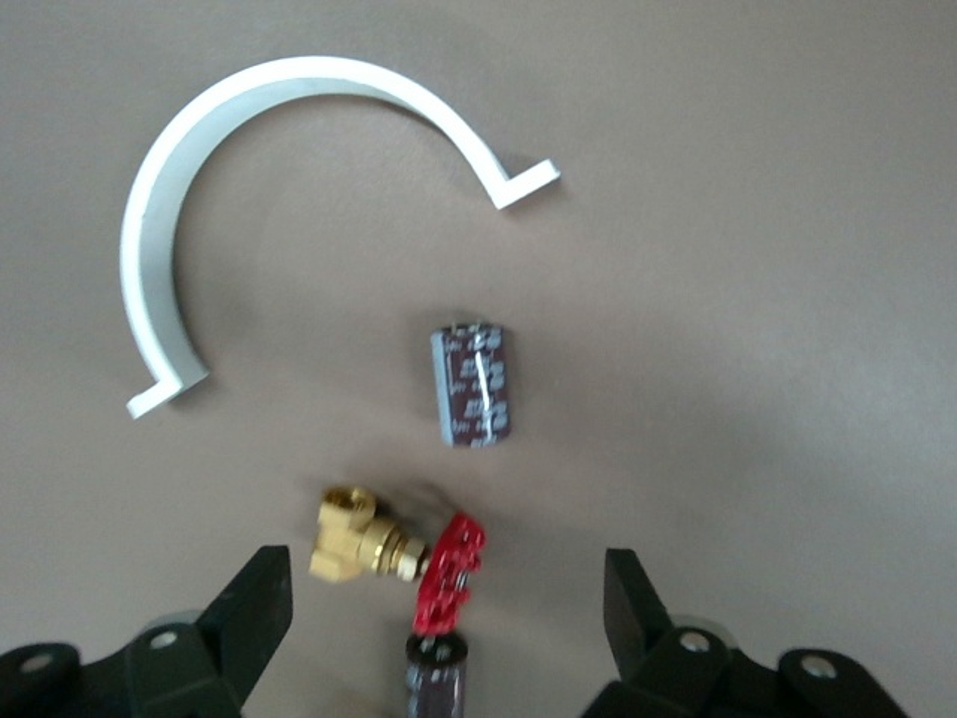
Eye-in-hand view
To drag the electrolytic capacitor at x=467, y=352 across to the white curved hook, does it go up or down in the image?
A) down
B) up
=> B)
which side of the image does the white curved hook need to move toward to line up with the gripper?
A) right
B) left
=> A)
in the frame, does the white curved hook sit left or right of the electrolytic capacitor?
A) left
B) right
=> A)
